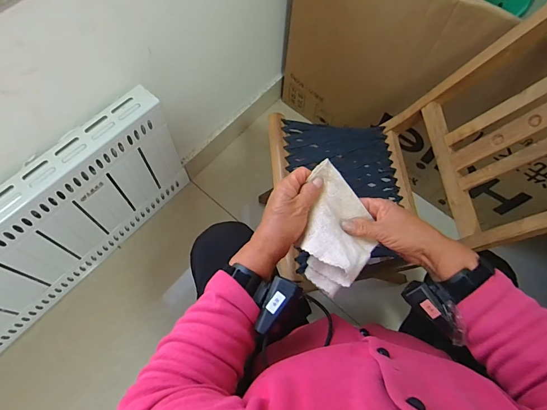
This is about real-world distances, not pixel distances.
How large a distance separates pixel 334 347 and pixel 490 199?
2.593 ft

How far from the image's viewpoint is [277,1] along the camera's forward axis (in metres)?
1.002

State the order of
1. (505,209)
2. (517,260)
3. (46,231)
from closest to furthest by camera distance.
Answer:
(46,231) → (505,209) → (517,260)

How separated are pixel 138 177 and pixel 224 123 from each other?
395 millimetres

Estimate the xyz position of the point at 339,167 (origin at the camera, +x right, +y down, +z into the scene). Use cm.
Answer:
(14.2, -8.1, 76.0)

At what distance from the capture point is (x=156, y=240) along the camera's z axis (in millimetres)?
1093

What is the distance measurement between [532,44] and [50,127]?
86.4 cm

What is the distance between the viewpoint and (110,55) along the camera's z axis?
0.662 meters

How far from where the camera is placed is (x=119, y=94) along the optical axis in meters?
0.732

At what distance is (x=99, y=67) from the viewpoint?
66.1 cm

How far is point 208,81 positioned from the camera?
987 mm

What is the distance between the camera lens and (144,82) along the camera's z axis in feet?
2.510

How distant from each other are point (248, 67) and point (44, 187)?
2.244ft

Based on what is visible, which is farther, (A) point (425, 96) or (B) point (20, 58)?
(A) point (425, 96)

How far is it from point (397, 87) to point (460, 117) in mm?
213

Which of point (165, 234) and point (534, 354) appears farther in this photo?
point (165, 234)

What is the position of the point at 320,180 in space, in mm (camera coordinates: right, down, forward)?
(62, -33, 470)

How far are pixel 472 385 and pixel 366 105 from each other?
0.829 metres

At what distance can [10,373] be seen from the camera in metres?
0.941

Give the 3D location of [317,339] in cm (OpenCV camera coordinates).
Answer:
(5.9, 17.8, 46.7)

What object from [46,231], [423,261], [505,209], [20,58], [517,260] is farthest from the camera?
[517,260]

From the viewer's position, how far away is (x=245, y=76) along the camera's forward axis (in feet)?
3.566
